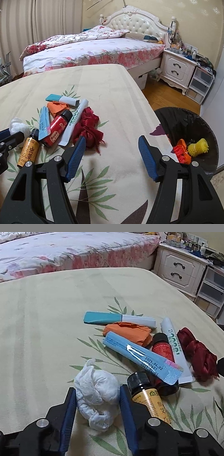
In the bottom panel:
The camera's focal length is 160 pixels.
Question: Hey, how wide's the white crumpled tissue at pixel (96, 399)? [inches] Reply in plain English.
Answer: Just about 1.7 inches.

Question: Which one is deeper in the image, the orange wrapper at pixel (128, 330) or the blue tube at pixel (143, 357)? Reply in plain English.
Answer: The farther one is the orange wrapper.

Question: Compute the depth of the cream floral cloth at pixel (16, 332) in camera coordinates. [inches] Reply in plain English.
Answer: 7.5 inches, roughly.

